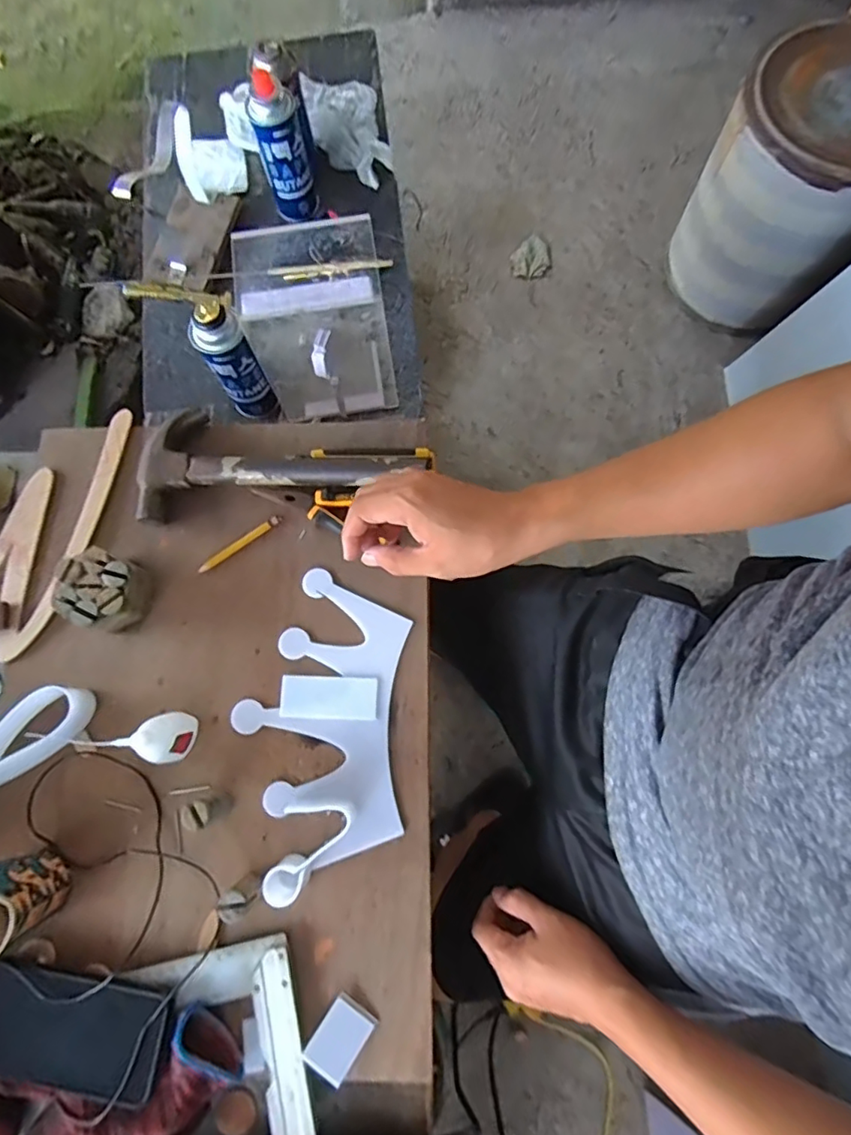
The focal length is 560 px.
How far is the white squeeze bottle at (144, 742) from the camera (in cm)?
47.9
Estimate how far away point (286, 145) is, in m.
0.781
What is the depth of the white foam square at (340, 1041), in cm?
46.8
